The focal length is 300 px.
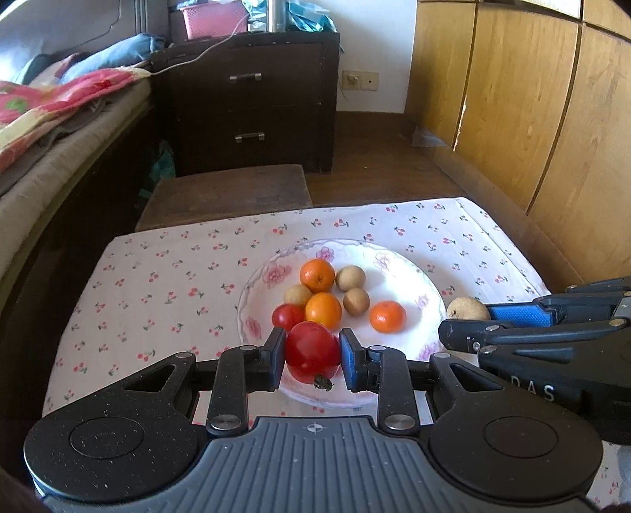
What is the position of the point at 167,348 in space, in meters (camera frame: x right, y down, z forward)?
(-0.141, 0.077, 0.250)

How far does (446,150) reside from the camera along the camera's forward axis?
102.0 cm

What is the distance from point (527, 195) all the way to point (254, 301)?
0.807m

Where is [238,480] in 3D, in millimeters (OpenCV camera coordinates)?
(-14, 39, 43)

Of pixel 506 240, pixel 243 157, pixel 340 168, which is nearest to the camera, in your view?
pixel 506 240

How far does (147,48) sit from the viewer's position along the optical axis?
0.587 m

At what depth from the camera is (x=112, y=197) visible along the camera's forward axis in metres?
0.474

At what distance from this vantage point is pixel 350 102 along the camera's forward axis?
3.917 feet

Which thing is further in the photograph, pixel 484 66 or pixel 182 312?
pixel 484 66

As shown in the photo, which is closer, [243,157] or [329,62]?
[329,62]

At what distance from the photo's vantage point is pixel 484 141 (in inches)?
31.20

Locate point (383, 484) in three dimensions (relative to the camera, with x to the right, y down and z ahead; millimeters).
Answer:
(12, 39, 42)

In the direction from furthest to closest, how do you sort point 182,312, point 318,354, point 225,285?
point 225,285 → point 182,312 → point 318,354

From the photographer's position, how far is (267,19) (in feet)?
2.157

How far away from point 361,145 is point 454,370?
4.172 feet

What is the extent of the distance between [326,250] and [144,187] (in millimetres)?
600

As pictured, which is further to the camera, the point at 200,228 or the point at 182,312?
the point at 200,228

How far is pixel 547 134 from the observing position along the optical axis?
53.3cm

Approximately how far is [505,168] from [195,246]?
2.860ft

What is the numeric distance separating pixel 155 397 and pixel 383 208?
389 millimetres

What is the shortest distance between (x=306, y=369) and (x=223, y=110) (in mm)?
868

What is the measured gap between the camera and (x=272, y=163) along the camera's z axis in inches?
36.87

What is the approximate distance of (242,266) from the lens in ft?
1.106
